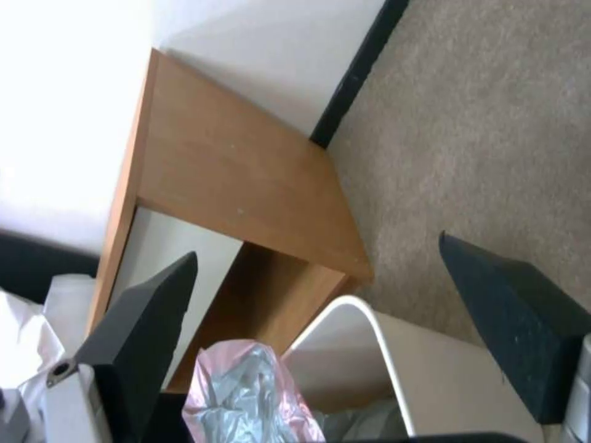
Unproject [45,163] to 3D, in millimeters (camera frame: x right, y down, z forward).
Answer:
(-548, -100, 647)

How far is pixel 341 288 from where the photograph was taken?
595mm

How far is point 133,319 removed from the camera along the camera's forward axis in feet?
0.277

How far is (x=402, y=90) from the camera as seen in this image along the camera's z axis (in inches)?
24.14

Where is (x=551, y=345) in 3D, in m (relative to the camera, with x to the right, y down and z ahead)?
(0.062, 0.022, 0.072)

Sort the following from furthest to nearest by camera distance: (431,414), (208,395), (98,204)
(98,204) > (208,395) > (431,414)

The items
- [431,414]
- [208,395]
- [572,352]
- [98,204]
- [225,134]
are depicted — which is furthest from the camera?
[98,204]

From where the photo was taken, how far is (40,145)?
2.053 ft

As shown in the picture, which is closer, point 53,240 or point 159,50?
point 159,50

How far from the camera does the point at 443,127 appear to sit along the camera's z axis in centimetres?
53.0

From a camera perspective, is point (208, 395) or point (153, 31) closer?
point (208, 395)

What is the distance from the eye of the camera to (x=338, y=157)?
73.5 cm

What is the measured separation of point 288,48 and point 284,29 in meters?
0.032

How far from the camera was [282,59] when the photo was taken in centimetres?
65.4

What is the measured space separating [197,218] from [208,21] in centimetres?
33.9

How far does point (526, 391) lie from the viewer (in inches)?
3.16

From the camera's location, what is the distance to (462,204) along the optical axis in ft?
1.584

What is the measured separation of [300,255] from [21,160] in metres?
0.626

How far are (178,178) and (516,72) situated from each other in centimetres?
51.7

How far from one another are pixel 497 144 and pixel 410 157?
0.148 meters

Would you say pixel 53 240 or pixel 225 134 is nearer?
pixel 225 134

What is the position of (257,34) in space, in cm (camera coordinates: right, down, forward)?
(-8.1, -29.2, 61.3)

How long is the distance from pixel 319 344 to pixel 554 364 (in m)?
0.265
